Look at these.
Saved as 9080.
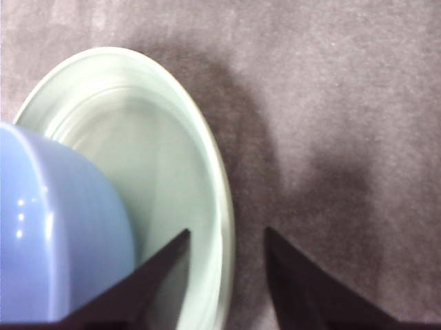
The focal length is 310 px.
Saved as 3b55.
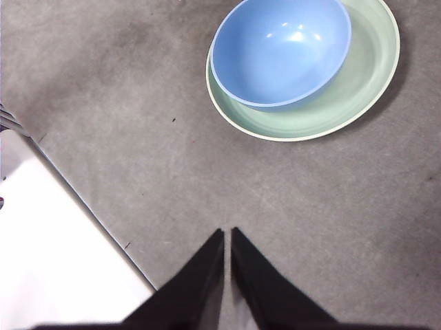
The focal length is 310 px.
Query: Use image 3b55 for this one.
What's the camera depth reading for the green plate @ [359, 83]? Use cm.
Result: The camera is separated from the green plate @ [359, 83] by 31.7 centimeters.
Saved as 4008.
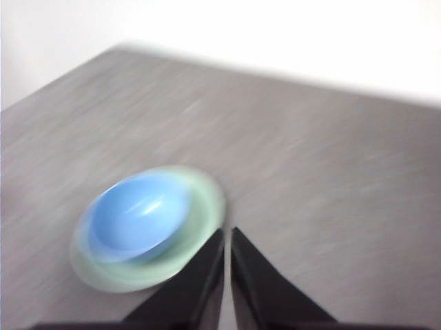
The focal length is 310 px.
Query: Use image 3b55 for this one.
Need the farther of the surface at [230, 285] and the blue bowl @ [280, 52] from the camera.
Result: Measured from the camera, the farther of the surface at [230, 285] and the blue bowl @ [280, 52] is the blue bowl @ [280, 52].
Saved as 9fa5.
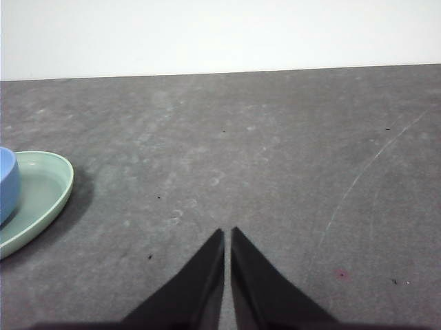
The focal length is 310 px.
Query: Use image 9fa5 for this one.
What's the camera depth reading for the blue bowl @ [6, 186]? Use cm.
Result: The blue bowl @ [6, 186] appears at a camera distance of 28.9 centimeters.
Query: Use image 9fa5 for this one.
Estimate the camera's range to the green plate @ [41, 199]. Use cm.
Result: From the lens, the green plate @ [41, 199] is about 34.5 centimeters away.
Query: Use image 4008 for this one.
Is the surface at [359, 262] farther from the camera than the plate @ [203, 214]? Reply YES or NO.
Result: NO
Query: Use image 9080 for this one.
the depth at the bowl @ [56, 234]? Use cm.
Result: Relative to the camera, the bowl @ [56, 234] sits at a depth of 10.1 centimeters.
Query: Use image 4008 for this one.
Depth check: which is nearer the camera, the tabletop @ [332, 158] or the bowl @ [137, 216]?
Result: For the tabletop @ [332, 158] versus the bowl @ [137, 216], closer to the camera is the bowl.
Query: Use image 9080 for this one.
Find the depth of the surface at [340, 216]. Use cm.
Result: Along the camera's viewing axis, the surface at [340, 216] is 11.7 centimeters out.
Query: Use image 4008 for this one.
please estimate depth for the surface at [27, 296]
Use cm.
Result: The range from the camera to the surface at [27, 296] is 40.8 centimeters.
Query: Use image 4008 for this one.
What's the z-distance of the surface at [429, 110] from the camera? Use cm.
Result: The depth of the surface at [429, 110] is 63.7 centimeters.
